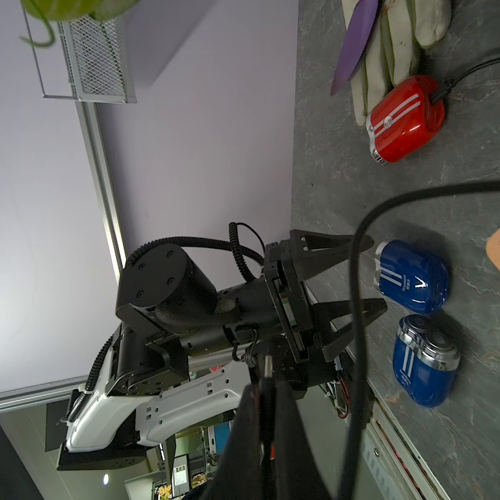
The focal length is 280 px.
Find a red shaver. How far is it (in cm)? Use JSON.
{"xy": [403, 122], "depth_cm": 23.6}
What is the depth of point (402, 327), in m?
0.266
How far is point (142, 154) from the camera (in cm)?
56.1
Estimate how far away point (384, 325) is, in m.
0.341
